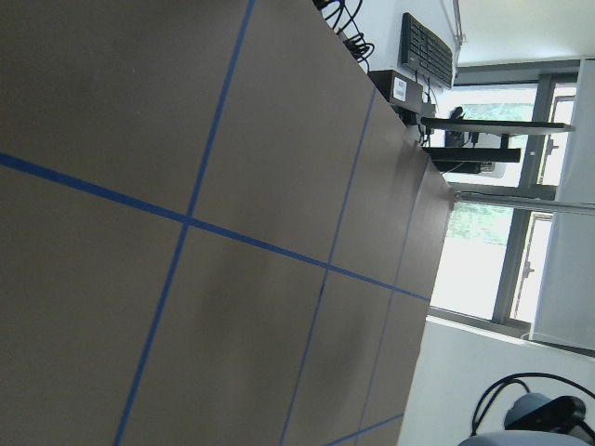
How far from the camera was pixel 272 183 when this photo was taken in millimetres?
672

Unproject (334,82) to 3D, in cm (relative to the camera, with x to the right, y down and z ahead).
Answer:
(6.6, -25.7, 77.6)

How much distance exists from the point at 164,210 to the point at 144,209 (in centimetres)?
2.7

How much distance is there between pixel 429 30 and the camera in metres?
1.281

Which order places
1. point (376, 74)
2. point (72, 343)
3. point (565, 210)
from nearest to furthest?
point (72, 343), point (376, 74), point (565, 210)

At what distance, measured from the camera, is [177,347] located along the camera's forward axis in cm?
55.9

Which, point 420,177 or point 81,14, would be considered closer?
point 81,14

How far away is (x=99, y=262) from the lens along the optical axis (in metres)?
0.456

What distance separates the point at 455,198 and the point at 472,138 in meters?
0.304

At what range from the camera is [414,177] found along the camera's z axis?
115.3 cm

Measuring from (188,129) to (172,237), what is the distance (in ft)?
0.437

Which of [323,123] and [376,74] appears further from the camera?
[376,74]

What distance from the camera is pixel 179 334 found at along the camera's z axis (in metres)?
0.559

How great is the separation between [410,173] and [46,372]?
0.934m

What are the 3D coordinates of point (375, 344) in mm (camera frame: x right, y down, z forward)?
(195, 300, 1083)

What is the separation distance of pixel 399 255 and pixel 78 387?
85.4cm

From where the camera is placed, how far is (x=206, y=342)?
1.968 feet

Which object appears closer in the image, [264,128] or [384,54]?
[264,128]

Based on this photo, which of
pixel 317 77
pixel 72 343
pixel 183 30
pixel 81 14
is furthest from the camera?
pixel 317 77

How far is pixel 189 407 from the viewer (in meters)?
0.590

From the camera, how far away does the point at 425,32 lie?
4.018 feet

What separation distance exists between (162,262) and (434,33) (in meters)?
1.125

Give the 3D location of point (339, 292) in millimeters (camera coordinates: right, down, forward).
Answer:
(88, 141, 899)
